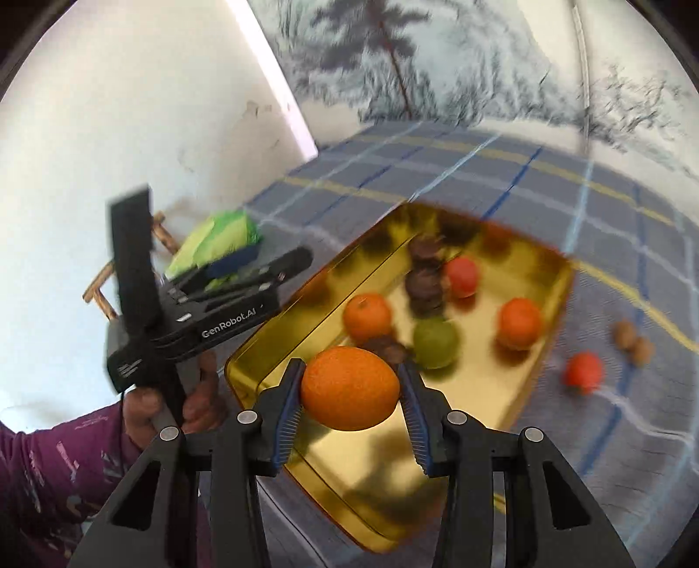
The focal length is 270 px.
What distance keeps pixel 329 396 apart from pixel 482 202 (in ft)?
1.022

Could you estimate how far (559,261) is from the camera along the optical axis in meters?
0.165

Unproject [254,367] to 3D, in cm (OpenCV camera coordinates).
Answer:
(-8.0, 6.0, 20.8)

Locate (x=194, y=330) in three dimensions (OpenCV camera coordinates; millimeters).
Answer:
(-85, 19, 127)

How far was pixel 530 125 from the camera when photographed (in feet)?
1.439

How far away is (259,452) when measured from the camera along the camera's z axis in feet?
0.207

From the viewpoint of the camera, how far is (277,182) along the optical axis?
1.754 ft

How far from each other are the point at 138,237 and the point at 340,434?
0.187m

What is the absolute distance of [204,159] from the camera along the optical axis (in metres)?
0.815

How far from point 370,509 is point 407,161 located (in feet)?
1.589

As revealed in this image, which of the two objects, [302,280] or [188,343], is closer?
[188,343]

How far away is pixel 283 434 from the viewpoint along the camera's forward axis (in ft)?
0.242

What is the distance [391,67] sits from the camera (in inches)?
21.32

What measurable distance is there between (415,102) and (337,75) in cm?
28.3

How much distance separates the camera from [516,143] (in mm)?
390

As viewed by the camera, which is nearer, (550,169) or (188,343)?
(188,343)

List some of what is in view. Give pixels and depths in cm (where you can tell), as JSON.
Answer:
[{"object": "gold tin", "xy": [533, 370]}, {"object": "orange", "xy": [350, 387], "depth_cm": 9.6}]

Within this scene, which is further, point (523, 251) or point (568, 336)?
point (523, 251)
